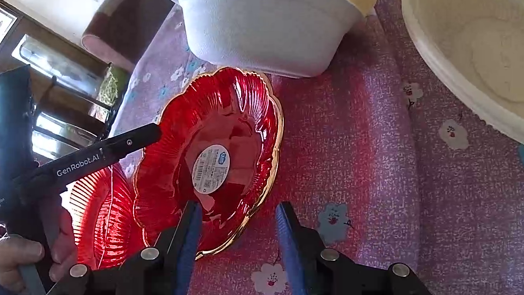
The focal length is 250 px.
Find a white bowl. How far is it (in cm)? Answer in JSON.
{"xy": [261, 19], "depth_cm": 10.9}
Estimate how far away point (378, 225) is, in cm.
10.2
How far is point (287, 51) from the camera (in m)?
0.12
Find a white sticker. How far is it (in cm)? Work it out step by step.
Position in the image: (213, 158)
Edge pixels: (201, 194), (219, 145)
Span in pixels = √((219 − 201)² + (194 − 145)²) = 52 px
Actual span ≈ 4.5 cm
Depth = focal length × actual span ÷ span in pixels = 250 × 4.5 ÷ 52 = 21.6 cm
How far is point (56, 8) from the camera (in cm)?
204.7
